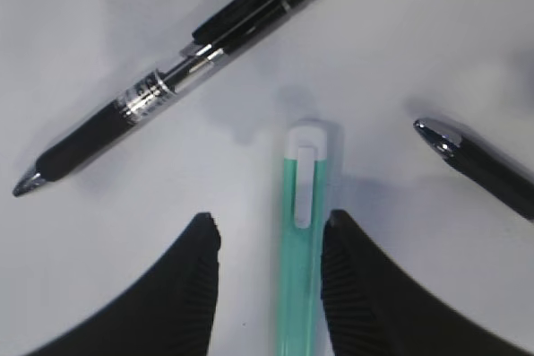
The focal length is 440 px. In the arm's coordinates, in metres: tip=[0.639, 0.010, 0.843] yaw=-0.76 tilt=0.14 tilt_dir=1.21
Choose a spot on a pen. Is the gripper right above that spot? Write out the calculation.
Pen: pixel (486, 169)
Going straight down, the gripper lands at: (271, 160)
Error right in the picture ≈ 0.075 m
Error up in the picture ≈ 0.001 m
Picture right, in the arm's axes = (cos(yaw), sin(yaw)) = (cos(-0.76), sin(-0.76)) = (0.725, -0.689)
Picture up, in the arm's axes = (-sin(yaw), cos(yaw)) = (0.689, 0.725)
Move = error right × picture right + error up × picture up = 0.075 × (0.725, -0.689) + 0.001 × (0.689, 0.725) = (0.055, -0.051) m
Target = tip + move = (0.639, 0.010) + (0.055, -0.051) = (0.694, -0.041) m
Length of the move = √(0.055² + (-0.051)²) = 0.075 m
Lined up (within 0.02 m)? 0.075 ≥ 0.02, so no
